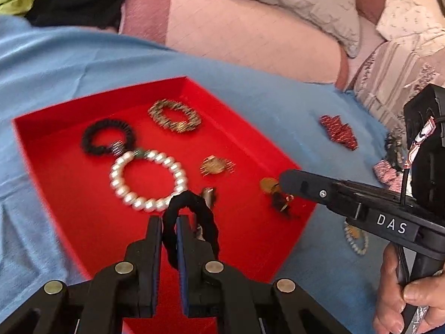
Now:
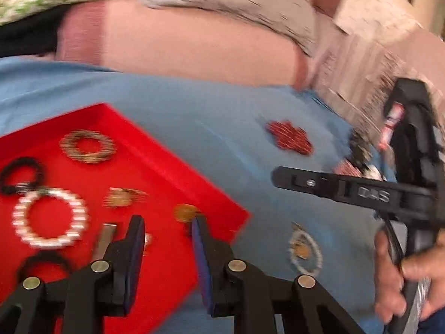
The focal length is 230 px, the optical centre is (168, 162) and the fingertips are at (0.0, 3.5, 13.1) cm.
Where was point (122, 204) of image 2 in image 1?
[218, 171]
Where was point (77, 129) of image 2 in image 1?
[162, 99]
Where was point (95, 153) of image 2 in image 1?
[183, 123]
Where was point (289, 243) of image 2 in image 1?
[345, 223]
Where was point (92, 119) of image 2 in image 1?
[175, 91]
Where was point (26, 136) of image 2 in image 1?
[109, 99]
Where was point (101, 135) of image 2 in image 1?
[186, 106]
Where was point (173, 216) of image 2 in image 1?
[260, 188]
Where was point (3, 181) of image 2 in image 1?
[90, 141]
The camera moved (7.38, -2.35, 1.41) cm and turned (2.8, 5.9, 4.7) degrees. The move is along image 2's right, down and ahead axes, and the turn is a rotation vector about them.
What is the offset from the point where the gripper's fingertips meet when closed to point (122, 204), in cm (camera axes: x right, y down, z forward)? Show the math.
In image 1: (218, 171)
Lens distortion: small
Without the rotation = (218, 171) rotated by (-2.8, -5.9, -4.7) degrees = (195, 179)
Parallax in x = 195 - 122 = 73 px
Pixels from centre = 195 - 168 = 27 px
Depth = (focal length · move right - pixels from centre · move ahead) / parallax = (230 · 7.38 - 27 · 1.41) / 73 = (1697.4 - 38.07) / 73 = 1659.33 / 73 = 22.7 cm
Right of the camera ≈ -4.7 cm
Down from the camera ≈ 4.3 cm
From the fingertips = (right, down, depth) - fingertips = (-4.7, 4.3, 22.7) - (0.0, 3.5, 13.1) = (-4.7, 0.8, 9.6) cm
Between the fingers? no
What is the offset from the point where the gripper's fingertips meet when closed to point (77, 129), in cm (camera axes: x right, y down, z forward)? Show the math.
In image 1: (162, 99)
Lens distortion: too large to triangulate
Depth ≈ 28.7 cm
Right of the camera ≈ -12.2 cm
Down from the camera ≈ -4.3 cm
From the fingertips = (right, down, depth) - fingertips = (-12.2, -4.3, 28.7) - (0.0, 3.5, 13.1) = (-12.2, -7.8, 15.6) cm
Between the fingers? no
